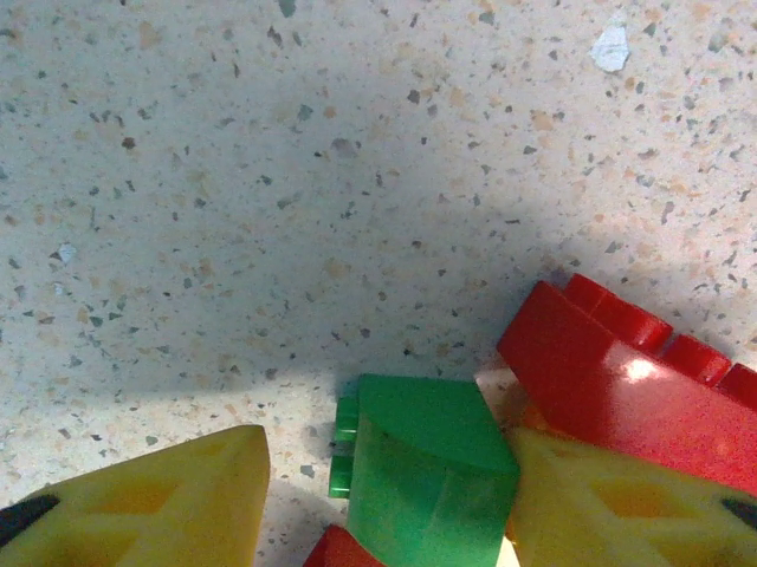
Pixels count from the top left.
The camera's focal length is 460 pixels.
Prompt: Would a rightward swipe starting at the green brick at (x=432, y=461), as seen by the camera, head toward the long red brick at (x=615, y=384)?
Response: yes

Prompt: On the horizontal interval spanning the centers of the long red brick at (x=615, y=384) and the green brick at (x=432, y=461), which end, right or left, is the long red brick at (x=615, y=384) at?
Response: right

